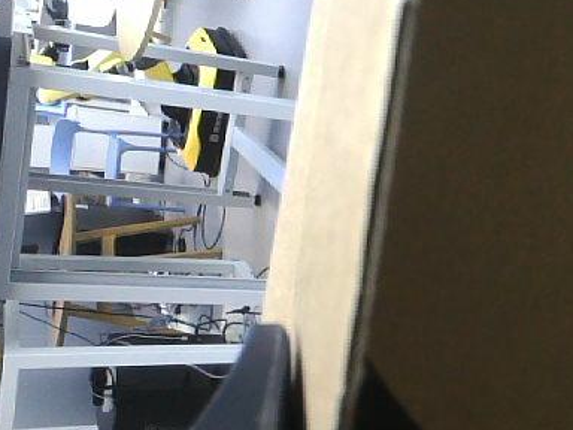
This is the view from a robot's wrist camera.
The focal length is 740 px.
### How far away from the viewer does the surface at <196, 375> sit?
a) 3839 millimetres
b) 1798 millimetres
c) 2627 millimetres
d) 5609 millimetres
c) 2627 millimetres

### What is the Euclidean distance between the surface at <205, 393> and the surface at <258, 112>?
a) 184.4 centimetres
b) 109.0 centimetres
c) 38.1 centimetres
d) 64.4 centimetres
b) 109.0 centimetres

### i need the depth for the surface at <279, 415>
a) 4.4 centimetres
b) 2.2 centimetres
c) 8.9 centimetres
c) 8.9 centimetres

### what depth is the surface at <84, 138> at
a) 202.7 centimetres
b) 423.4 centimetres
b) 423.4 centimetres

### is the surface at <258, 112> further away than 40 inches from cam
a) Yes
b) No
a) Yes

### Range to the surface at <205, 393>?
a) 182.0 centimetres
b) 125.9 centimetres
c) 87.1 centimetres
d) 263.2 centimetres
d) 263.2 centimetres

